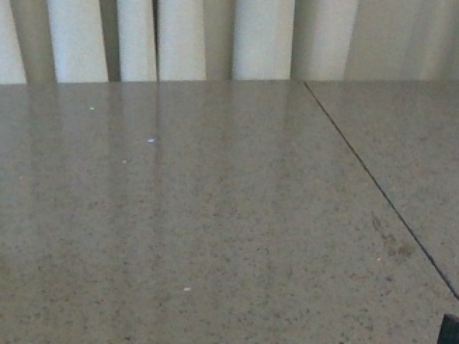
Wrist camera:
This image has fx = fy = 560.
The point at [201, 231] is 0.0cm above the table.
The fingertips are 16.1cm off the table.
